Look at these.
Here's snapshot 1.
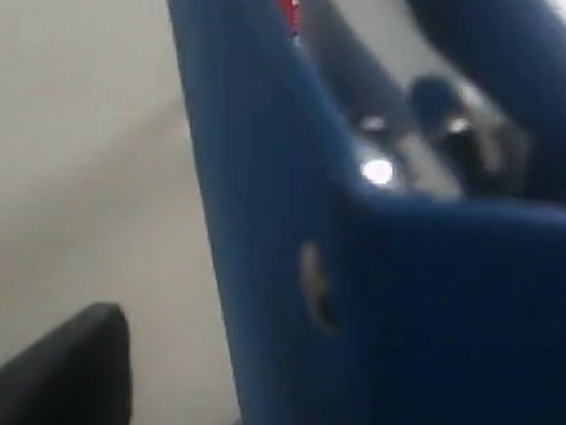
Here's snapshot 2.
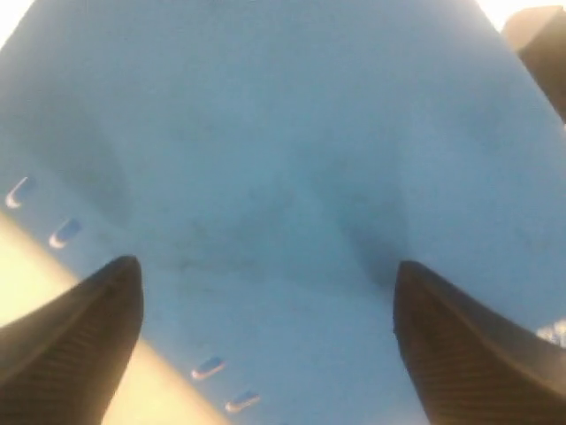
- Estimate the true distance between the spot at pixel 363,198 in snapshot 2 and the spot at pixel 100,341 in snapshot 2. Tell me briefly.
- Around 7.8cm.
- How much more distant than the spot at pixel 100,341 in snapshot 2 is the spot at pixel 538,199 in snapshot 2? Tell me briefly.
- by 2.9cm
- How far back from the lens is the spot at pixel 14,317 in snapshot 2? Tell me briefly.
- Close to 15.8cm.
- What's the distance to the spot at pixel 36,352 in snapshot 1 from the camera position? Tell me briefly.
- 9.7cm, roughly.
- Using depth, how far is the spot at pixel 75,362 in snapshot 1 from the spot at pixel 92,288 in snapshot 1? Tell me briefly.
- Around 25.4cm, point to point.
